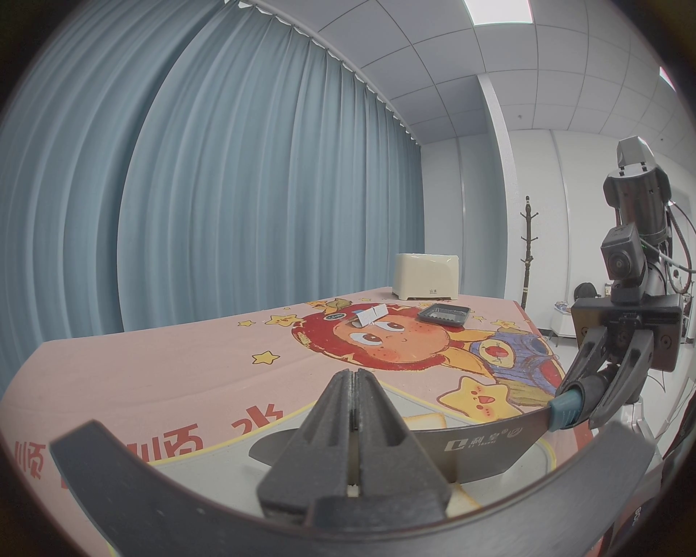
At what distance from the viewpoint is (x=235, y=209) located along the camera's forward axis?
81.2cm

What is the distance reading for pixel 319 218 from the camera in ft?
3.929

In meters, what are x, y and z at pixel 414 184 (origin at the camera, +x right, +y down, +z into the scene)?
(0.965, -1.347, 2.469)

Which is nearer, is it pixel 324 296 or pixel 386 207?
pixel 324 296

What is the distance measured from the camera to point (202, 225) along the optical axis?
2.338 feet

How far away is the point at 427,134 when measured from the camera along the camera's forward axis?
2377 mm

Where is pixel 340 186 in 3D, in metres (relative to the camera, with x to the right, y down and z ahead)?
(-0.047, -0.670, 1.317)

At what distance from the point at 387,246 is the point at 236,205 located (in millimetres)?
1449

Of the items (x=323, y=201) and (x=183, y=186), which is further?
(x=323, y=201)

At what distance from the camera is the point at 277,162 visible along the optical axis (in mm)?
935

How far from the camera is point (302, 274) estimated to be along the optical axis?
45.72 inches

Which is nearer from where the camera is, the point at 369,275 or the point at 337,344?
the point at 337,344

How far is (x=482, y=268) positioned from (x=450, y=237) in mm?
656

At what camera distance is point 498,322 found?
36.3 cm

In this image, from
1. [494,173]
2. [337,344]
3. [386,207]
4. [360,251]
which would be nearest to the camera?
[337,344]

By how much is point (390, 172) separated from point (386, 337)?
2.091 m

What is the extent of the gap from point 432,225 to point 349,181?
1.904 meters

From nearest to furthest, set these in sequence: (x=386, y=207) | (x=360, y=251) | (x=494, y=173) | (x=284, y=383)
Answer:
(x=284, y=383) < (x=360, y=251) < (x=386, y=207) < (x=494, y=173)

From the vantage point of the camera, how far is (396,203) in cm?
203.4

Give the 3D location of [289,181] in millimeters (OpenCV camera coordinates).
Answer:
(-335, -551, 992)

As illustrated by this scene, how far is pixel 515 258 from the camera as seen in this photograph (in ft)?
3.962

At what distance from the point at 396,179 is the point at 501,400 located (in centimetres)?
232.1

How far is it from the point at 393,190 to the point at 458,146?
1.668m
